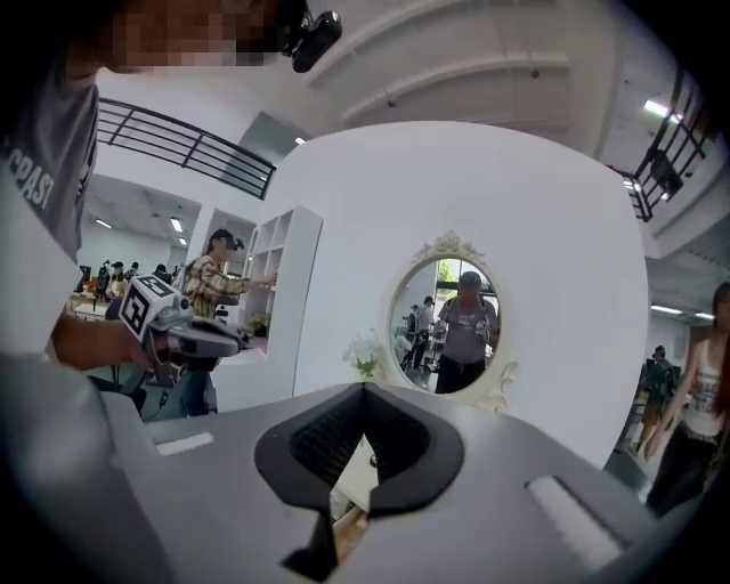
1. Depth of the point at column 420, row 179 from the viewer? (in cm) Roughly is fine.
Roughly 81 cm from the viewpoint.
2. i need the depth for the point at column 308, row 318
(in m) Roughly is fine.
1.24 m.
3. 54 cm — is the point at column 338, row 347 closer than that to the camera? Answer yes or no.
No.
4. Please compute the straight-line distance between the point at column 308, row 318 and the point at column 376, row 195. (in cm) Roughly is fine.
~97 cm
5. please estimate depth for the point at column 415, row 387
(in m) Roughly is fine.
The point at column 415, row 387 sits about 0.68 m away.
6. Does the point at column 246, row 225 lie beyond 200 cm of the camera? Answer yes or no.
Yes.
